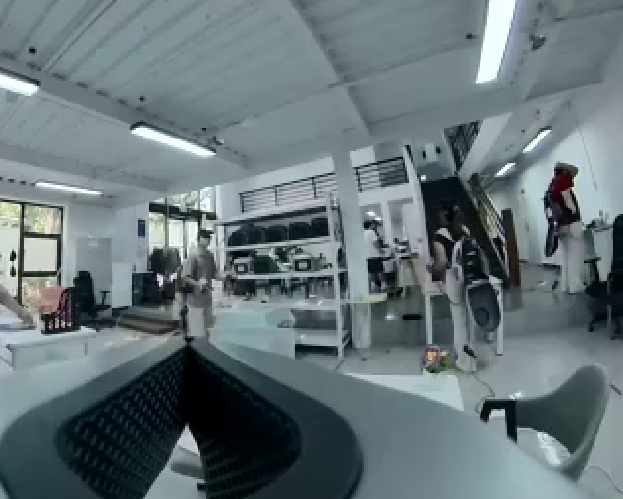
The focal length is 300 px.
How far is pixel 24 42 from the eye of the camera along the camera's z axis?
1.115 metres

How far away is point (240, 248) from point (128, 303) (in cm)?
286.4

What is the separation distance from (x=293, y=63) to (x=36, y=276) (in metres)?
5.523

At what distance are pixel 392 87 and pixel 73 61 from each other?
320.6 cm

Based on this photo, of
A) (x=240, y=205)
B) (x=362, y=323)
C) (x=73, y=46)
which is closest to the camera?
(x=73, y=46)

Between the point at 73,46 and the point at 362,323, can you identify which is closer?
the point at 73,46

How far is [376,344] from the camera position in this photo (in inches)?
160.32

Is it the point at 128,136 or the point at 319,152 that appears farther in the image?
the point at 319,152

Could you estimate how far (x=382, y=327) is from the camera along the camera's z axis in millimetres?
4315

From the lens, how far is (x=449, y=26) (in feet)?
7.170

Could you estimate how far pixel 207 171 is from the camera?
4741 millimetres

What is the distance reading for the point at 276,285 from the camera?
4.702 m

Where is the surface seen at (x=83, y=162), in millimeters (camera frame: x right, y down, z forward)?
(-3384, -1281, 3462)

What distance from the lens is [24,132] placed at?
221.5 centimetres

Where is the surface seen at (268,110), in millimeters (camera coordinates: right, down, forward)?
(-375, -1405, 2848)

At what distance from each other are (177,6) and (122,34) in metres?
0.493

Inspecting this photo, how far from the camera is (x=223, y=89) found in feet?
8.383

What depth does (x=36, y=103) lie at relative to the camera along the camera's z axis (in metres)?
1.806

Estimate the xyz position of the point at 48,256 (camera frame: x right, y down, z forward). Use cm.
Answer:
(-470.5, 32.7, 405.7)

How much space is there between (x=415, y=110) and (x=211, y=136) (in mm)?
2731

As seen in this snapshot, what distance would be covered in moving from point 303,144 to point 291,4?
288.6 cm

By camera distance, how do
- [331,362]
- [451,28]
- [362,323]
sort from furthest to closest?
[362,323] → [331,362] → [451,28]

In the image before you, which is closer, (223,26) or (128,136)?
(223,26)
